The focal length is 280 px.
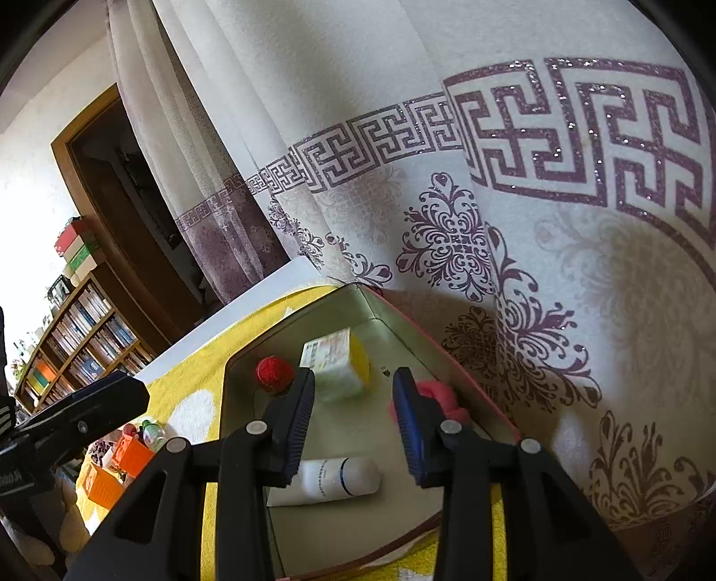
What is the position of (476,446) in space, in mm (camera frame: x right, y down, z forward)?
(38, 43, 69)

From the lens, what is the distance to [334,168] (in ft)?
0.669

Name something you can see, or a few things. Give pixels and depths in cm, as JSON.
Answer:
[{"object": "white tube", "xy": [331, 481], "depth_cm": 15.3}, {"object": "red ball", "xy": [274, 373], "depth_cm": 27.0}, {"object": "small yellow-and-white box", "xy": [338, 364], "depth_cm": 21.7}]

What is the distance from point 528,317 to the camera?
11.8 centimetres

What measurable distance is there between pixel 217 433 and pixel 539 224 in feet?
1.169

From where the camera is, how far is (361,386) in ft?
0.762

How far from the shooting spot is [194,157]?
1.905 ft

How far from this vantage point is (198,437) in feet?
0.930

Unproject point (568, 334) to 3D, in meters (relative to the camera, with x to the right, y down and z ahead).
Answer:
(0.101, 0.014, 0.098)

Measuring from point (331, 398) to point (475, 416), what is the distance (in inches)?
5.24

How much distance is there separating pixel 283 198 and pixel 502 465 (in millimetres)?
418

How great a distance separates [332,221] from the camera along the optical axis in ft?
0.797

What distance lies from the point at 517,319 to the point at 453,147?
0.141m

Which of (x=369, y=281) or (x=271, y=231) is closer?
(x=369, y=281)

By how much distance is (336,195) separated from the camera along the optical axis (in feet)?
0.716

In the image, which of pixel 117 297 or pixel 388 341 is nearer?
pixel 388 341

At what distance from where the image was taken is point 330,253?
1.393 ft

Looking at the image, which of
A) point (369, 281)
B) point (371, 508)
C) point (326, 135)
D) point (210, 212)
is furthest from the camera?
point (210, 212)
